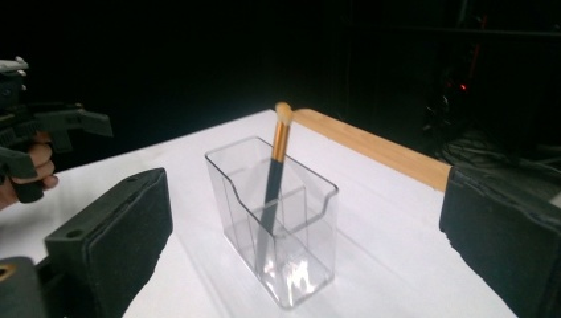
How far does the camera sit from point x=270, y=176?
Approximately 27.5cm
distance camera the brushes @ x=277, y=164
Approximately 27.4cm
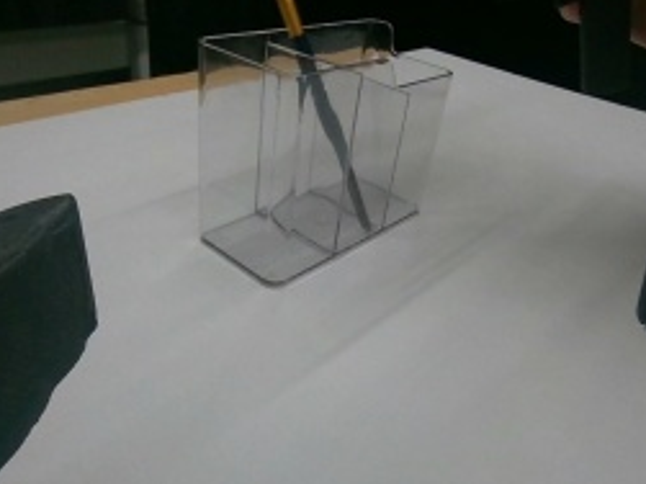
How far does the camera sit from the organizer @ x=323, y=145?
Approximately 24.3cm
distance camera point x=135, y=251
Approximately 27.9cm
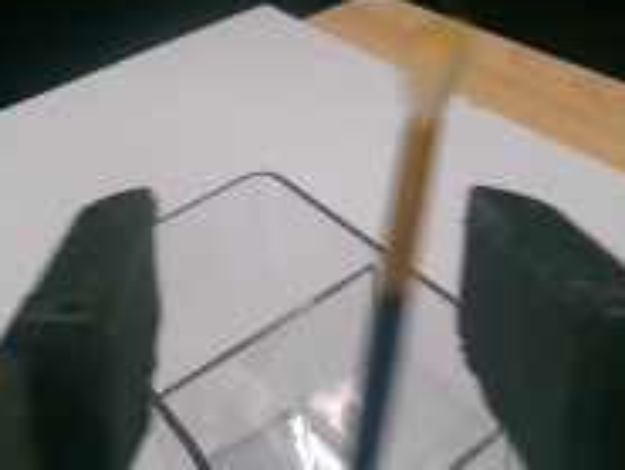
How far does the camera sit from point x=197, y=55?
Approximately 47.6cm
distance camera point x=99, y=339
Approximately 6.7cm
